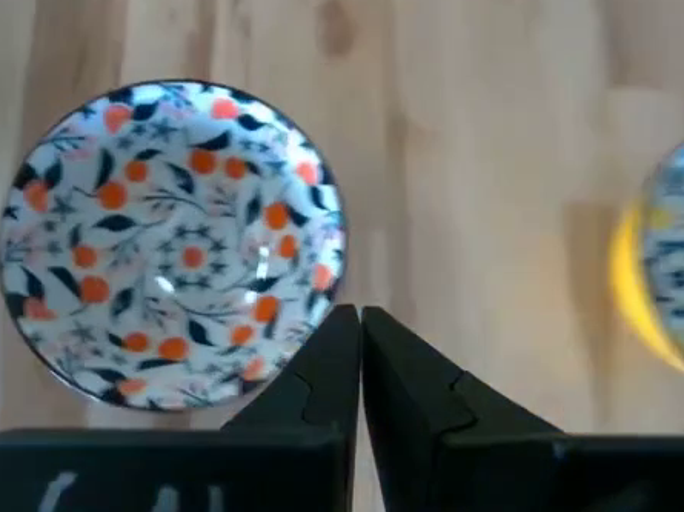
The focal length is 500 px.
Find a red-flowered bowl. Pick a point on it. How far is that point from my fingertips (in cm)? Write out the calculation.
Where the fingertips would meet: pixel (368, 332), depth ~ 11.0 cm
Red-flowered bowl: pixel (172, 240), depth ~ 22.1 cm
Ahead = object depth - fingertip depth = 22.1 - 11.0 = 11.1 cm
Right of the fingertips ~ -7.6 cm
Down from the fingertips ~ -2.1 cm
Distance = sqrt(ahead**2 + right**2 + down**2) = sqrt(11.1**2 + (-7.6)**2 + (-2.1)**2) = 13.6 cm
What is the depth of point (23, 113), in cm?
23.4
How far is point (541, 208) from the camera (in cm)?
25.7
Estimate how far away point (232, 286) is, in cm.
22.2
